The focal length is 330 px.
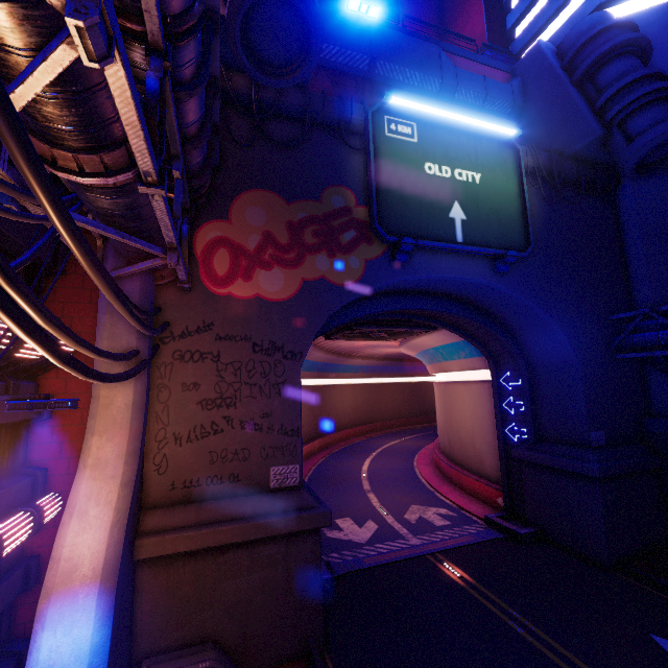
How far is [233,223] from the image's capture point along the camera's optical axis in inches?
443

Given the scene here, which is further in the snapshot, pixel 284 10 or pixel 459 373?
pixel 459 373

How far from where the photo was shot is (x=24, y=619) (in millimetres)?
9641

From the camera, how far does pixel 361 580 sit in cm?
1353

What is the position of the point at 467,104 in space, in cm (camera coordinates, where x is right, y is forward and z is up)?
(734, 1842, 1264)

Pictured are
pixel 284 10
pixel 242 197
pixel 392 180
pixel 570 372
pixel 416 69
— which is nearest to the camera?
pixel 284 10

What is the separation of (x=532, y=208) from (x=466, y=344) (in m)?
8.86

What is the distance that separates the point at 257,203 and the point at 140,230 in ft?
18.5

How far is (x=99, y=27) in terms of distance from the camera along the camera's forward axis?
2.56 meters

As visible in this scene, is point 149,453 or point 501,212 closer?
point 149,453

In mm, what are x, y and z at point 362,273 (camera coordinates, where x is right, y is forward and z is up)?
(1080, 12562, 2257)

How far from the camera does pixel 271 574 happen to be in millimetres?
9656

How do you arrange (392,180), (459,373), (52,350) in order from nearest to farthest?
(52,350) < (392,180) < (459,373)

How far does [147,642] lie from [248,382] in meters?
6.96

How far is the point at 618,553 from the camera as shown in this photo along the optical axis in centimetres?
1404

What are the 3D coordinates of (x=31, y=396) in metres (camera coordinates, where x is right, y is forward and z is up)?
(-3.98, 4.39, -0.82)

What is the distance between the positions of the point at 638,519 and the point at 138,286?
21.5 m

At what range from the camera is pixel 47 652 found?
5398mm

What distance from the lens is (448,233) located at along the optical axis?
43.8 ft

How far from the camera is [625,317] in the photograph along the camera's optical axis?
17109 millimetres

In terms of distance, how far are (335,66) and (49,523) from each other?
69.8 feet

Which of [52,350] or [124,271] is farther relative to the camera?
[124,271]

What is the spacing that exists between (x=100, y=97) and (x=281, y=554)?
1104cm
